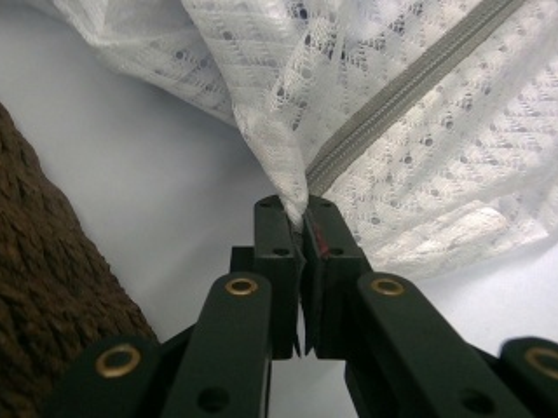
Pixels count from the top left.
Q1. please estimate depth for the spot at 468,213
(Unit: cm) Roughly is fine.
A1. 11 centimetres

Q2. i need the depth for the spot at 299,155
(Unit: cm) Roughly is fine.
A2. 10 centimetres

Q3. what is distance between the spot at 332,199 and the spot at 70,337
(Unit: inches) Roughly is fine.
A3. 3 inches

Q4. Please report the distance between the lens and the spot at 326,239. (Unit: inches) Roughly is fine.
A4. 3 inches

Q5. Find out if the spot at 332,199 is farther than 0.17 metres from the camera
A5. no

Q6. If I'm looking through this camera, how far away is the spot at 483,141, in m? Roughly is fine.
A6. 0.12 metres

